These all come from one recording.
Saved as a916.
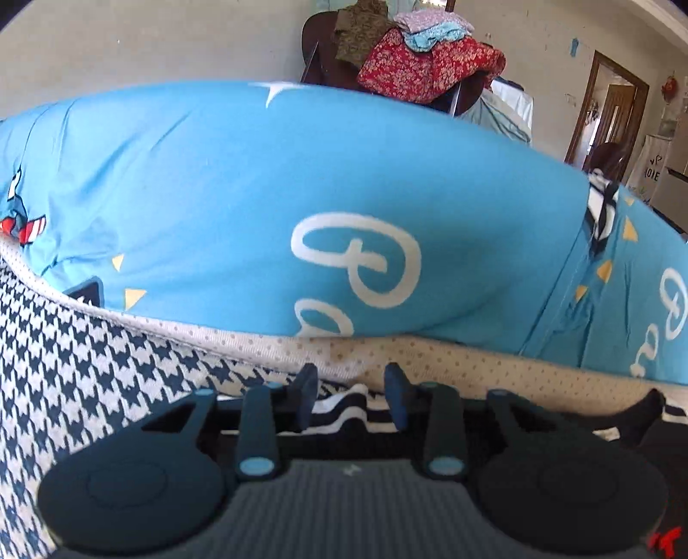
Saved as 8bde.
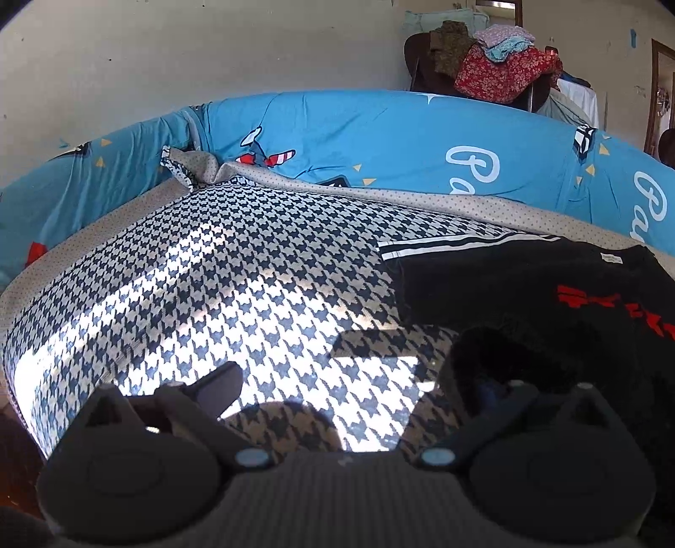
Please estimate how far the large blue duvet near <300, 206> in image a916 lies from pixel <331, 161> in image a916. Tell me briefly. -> Approximately 1.4 in.
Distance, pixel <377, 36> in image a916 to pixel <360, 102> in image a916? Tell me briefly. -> That's roughly 37.7 in.
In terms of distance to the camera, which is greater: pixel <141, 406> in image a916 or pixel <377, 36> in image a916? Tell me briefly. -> Pixel <377, 36> in image a916, it's more distant.
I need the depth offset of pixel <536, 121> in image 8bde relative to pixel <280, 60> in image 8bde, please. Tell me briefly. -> Close to -15.9 in.
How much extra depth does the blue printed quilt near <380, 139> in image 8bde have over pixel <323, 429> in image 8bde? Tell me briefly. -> Just about 10.1 in.
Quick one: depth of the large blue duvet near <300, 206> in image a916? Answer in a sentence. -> The large blue duvet near <300, 206> in image a916 sits about 7.5 in away.
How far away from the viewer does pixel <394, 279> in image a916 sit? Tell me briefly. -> Around 7.7 in.
